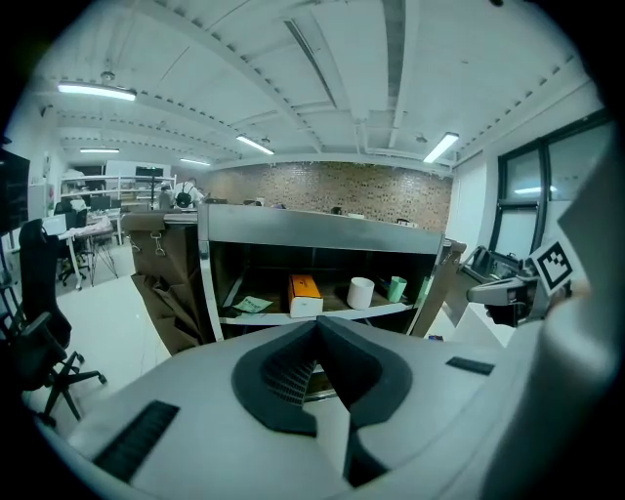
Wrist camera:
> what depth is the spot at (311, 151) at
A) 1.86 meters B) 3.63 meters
B) 3.63 meters
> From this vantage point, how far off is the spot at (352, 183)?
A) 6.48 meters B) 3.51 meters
B) 3.51 meters
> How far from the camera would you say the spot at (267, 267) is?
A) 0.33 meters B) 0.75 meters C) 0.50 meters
B) 0.75 meters
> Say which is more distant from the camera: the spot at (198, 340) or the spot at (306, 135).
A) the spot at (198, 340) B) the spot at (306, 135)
B) the spot at (306, 135)
